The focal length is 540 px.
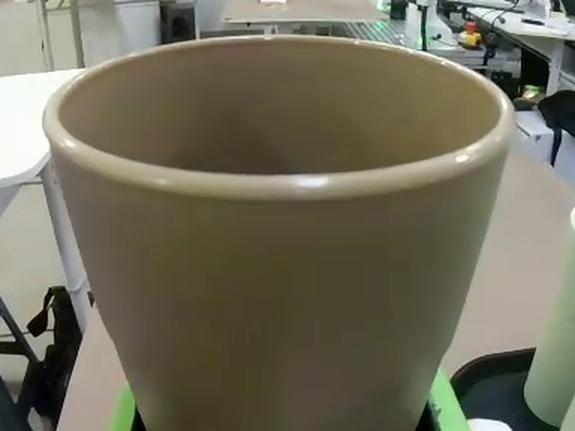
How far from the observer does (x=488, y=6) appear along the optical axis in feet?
7.377

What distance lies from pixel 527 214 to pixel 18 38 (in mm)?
3738

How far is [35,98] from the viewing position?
3.433ft

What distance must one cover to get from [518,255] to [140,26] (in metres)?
3.623

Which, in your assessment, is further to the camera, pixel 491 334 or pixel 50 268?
pixel 50 268

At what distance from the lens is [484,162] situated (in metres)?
0.063

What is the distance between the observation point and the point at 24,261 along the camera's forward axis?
6.862ft

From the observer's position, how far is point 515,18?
2.030 m

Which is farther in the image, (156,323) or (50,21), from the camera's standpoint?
(50,21)

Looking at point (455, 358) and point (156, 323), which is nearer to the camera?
point (156, 323)

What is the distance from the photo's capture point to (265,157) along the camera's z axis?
0.398ft

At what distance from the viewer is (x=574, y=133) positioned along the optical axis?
1.830 metres

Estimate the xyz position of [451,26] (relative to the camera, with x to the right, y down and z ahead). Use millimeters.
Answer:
(705, -813, 2170)

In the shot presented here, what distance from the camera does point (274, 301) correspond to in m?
0.063

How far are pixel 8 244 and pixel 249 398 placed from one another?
2.461m

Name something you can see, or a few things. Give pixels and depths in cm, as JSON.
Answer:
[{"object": "cup", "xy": [279, 291], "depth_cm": 6.2}]

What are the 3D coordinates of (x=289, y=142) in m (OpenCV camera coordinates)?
(0.000, -0.016, 0.121)

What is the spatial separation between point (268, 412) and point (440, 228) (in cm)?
3.7
